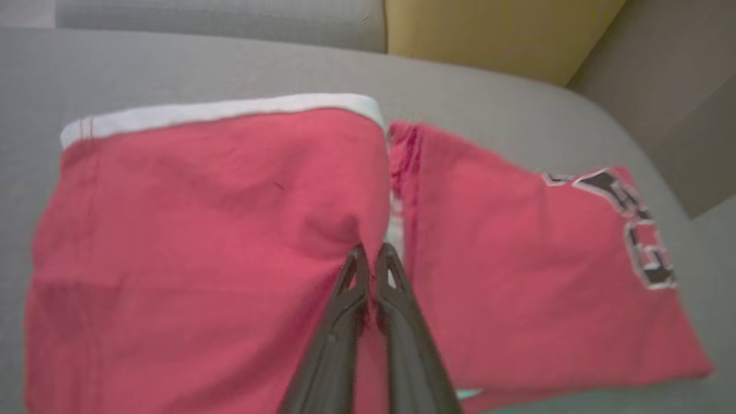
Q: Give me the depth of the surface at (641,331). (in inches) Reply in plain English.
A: Depth: 6.2 inches.
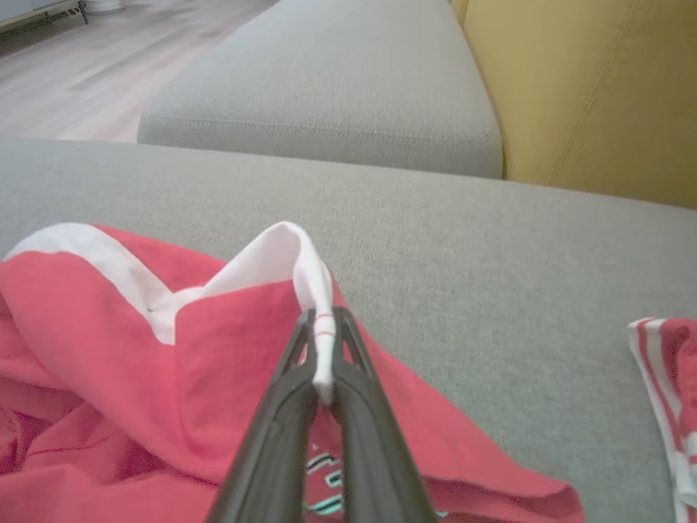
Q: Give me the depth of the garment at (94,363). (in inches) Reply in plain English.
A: Depth: 4.8 inches.
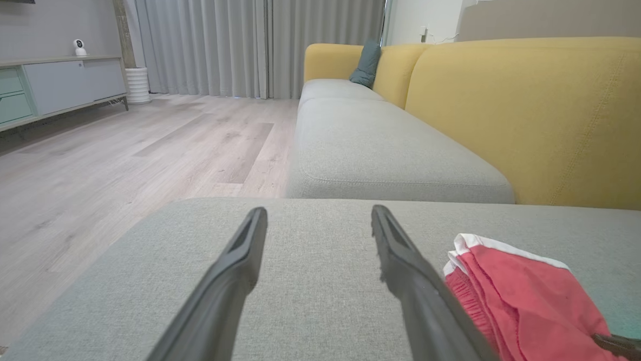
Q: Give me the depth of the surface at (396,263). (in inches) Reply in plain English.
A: Depth: 3.0 inches.
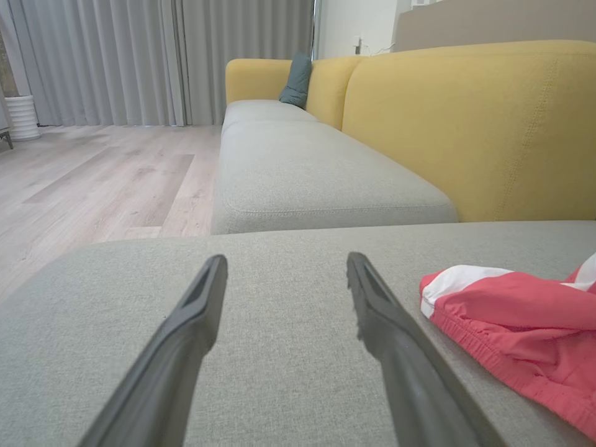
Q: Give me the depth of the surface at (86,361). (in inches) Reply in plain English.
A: Depth: 9.3 inches.
